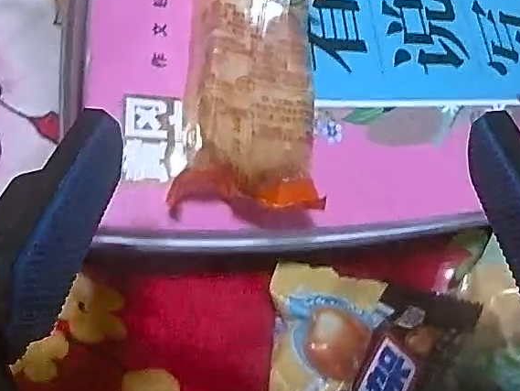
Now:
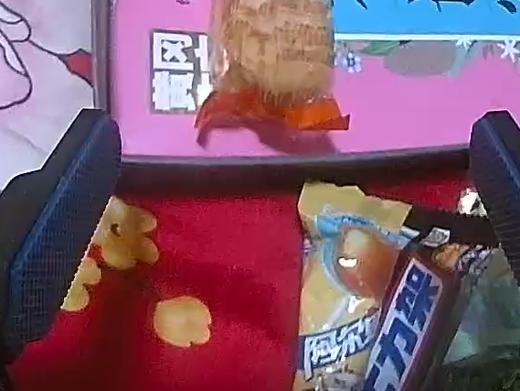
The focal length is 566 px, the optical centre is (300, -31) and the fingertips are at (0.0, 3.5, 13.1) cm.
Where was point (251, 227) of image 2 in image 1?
[220, 308]
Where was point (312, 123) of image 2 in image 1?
[286, 203]
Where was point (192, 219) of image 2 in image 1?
[160, 298]
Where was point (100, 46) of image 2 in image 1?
[72, 109]
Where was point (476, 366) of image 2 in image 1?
out of view
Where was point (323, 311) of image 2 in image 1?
out of view
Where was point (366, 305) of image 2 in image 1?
[336, 388]
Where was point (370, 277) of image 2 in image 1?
[341, 360]
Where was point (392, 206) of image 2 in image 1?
[367, 285]
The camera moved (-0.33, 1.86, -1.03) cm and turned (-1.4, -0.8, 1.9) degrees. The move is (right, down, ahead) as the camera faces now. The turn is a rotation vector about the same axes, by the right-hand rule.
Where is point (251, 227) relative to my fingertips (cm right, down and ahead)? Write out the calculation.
In image 1: (220, 308)
Lens distortion: too large to triangulate
Estimated depth ≈ 15.9 cm
Right of the camera ≈ -1.5 cm
Down from the camera ≈ 7.8 cm
From the fingertips = (right, down, depth) - fingertips = (-1.5, 7.8, 15.9) - (0.0, 3.5, 13.1) = (-1.5, 4.3, 2.8) cm
Would the fingertips close on that exact spot? no
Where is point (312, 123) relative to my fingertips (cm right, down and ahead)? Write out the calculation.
In image 1: (286, 203)
Lens distortion: too large to triangulate
Estimated depth ≈ 17.3 cm
Right of the camera = (x - centre x) · depth / focal length = (312 - 300) · 17.3 / 566 = 0.4 cm
Down from the camera = (y - centre y) · depth / focal length = (123 - (-31)) · 17.3 / 566 = 4.7 cm
From the fingertips = (right, down, depth) - fingertips = (0.4, 4.7, 17.3) - (0.0, 3.5, 13.1) = (0.4, 1.2, 4.2) cm
Would the fingertips close on that exact spot? no
